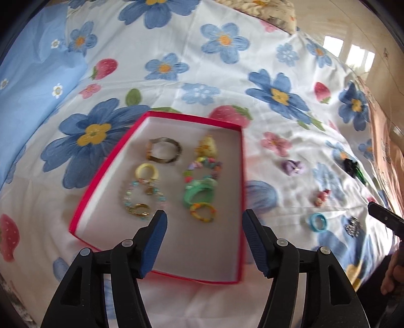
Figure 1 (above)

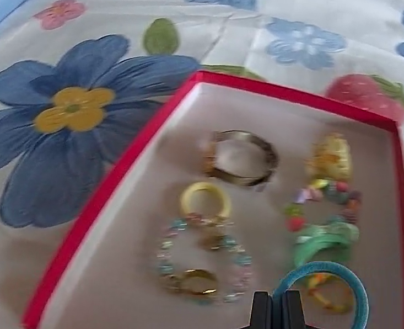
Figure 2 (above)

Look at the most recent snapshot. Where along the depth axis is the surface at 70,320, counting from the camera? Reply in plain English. The depth is 18.1cm.
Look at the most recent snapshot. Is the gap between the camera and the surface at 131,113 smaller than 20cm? Nope
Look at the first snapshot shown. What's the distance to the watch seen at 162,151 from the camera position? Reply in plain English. It's roughly 27.1cm from the lens.
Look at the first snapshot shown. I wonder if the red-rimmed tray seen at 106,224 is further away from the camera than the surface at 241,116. Nope
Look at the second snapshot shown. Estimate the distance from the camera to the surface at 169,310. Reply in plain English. It's roughly 18.8cm from the lens.
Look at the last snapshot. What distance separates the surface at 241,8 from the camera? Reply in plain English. 47.3cm.
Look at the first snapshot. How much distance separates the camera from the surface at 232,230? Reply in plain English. Its depth is about 19.0cm.
